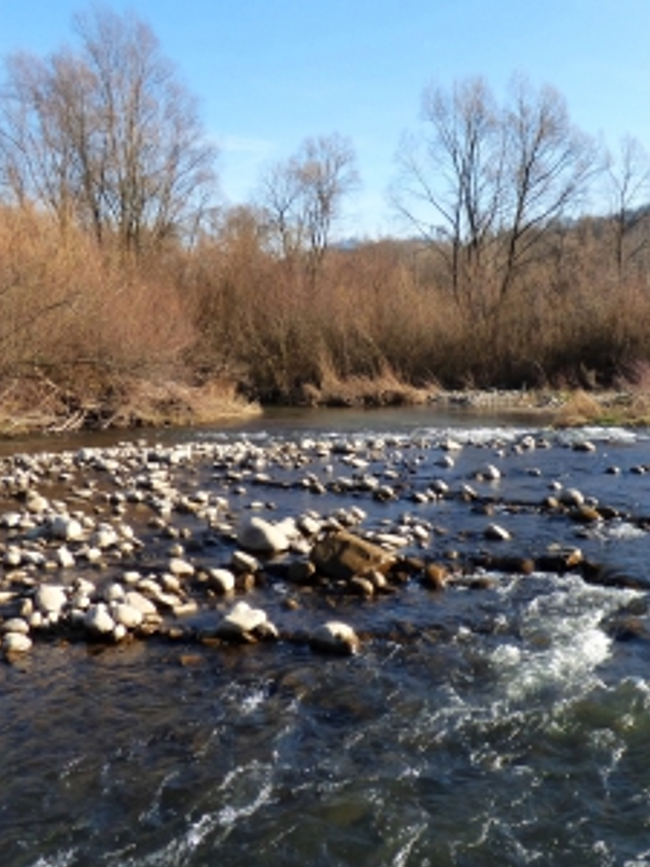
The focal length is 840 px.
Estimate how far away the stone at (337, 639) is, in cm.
608.2
